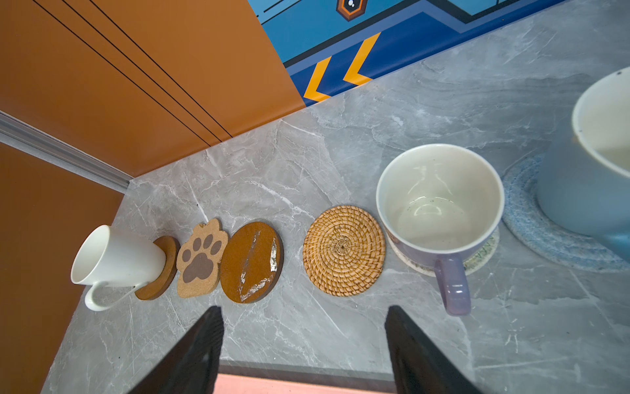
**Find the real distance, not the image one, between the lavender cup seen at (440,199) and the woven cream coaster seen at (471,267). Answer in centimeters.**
They're about 6.8 cm apart.

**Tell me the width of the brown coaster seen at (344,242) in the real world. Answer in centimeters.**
Just about 10.4 cm.

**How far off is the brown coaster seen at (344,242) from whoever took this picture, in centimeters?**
It's 27.9 cm away.

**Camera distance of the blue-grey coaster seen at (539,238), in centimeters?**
It's roughly 19.9 cm from the lens.

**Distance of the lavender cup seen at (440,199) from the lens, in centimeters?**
Close to 24.3 cm.

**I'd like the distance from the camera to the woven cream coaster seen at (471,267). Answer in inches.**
It's 8.4 in away.

